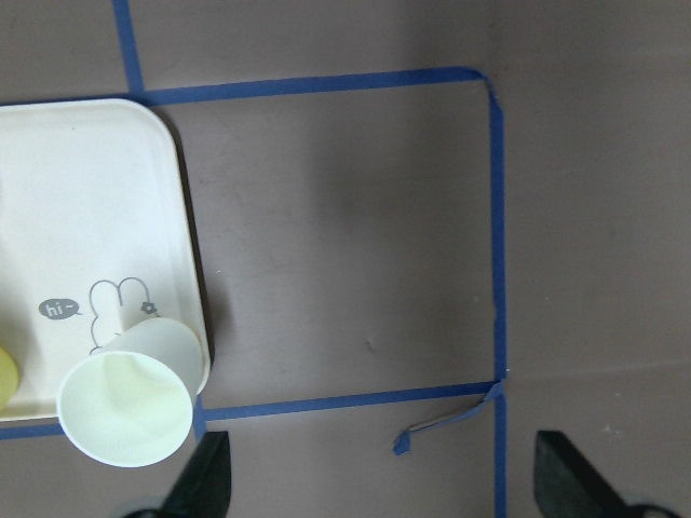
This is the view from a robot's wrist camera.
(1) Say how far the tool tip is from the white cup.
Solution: ~25.9cm.
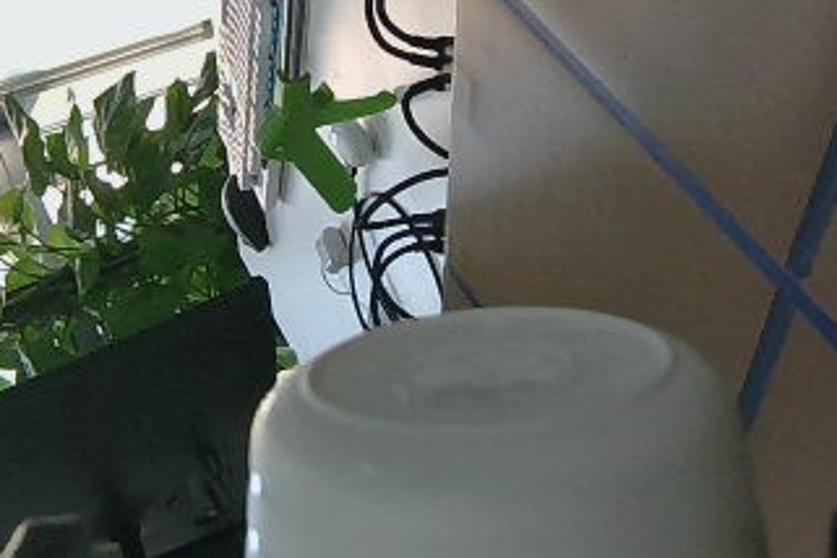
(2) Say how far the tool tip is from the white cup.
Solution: ~4.0cm.
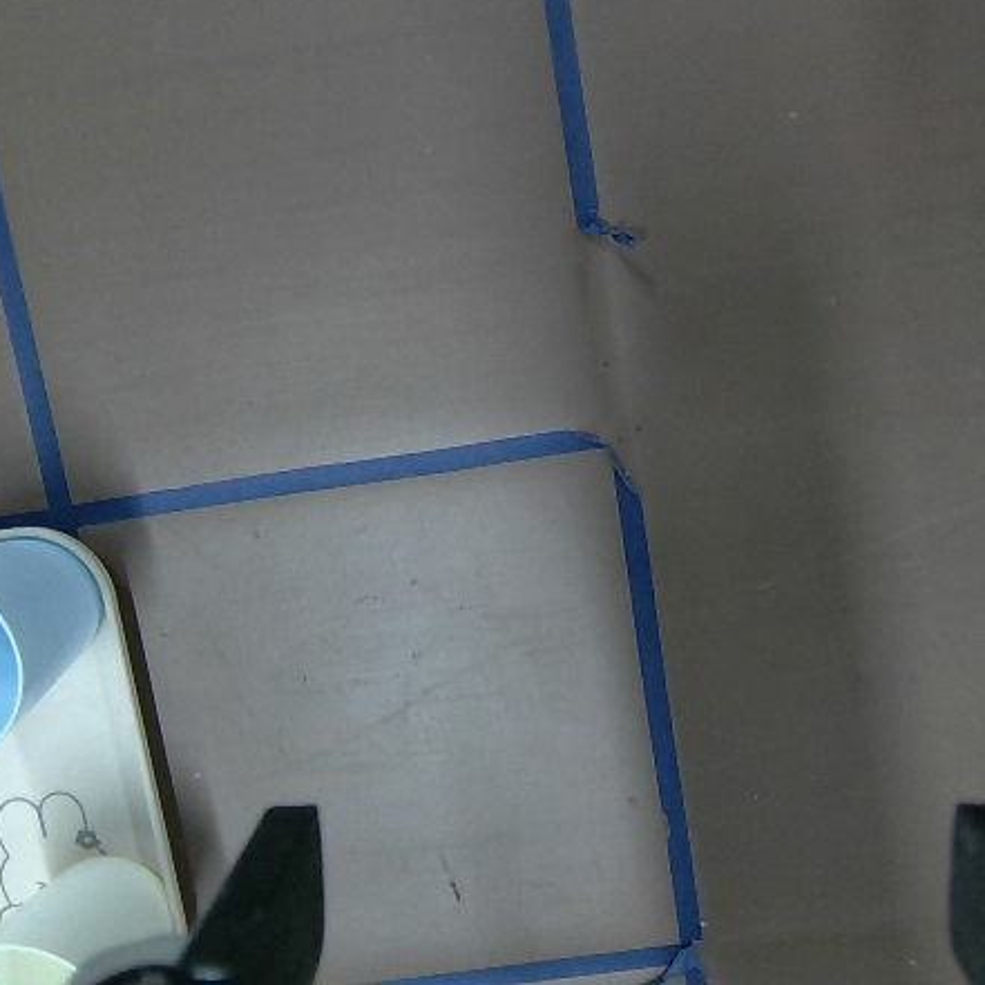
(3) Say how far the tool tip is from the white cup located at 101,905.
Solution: ~36.0cm.
